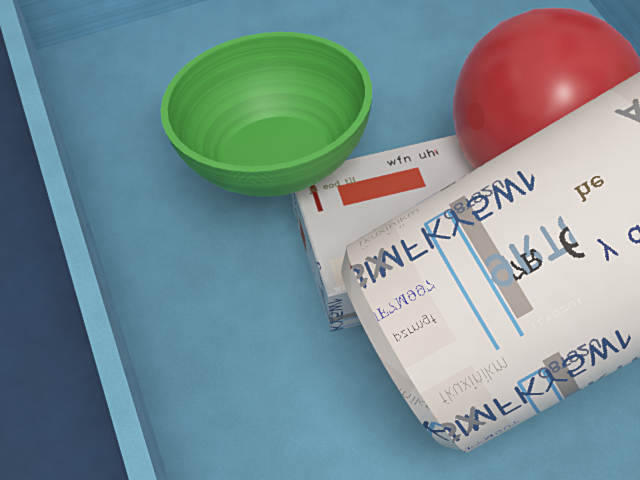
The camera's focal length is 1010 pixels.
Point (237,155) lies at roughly 0.447 meters from the camera.
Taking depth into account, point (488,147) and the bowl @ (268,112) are 0.109 meters apart.
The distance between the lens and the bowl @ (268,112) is 0.462 meters.
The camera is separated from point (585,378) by 0.339 meters.
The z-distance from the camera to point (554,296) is 0.320 meters.
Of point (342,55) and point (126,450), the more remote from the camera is point (342,55).
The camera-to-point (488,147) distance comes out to 0.406 meters.
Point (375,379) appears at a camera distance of 0.414 meters.
